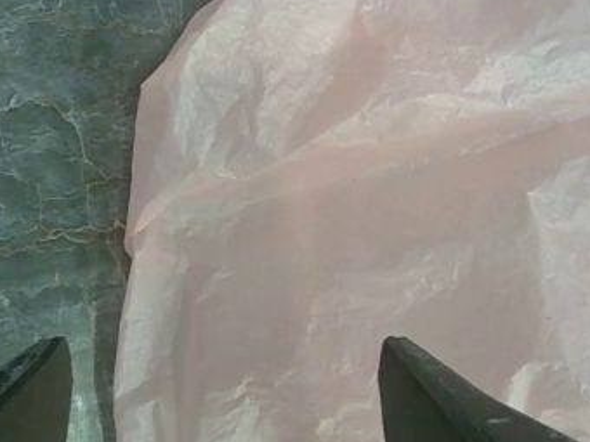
The range from the camera to point (412,325) is 7.6 inches.
Measured point to point, point (505,16) and point (4,208) are 5.4 inches apart.
A straight line from point (550,84) to point (288,295) would be 3.3 inches long.
The distance from the camera to point (144,148) is 7.5 inches.
The distance from the camera to point (321,307) is 7.9 inches.
The distance from the camera to point (288,295) is 8.0 inches.
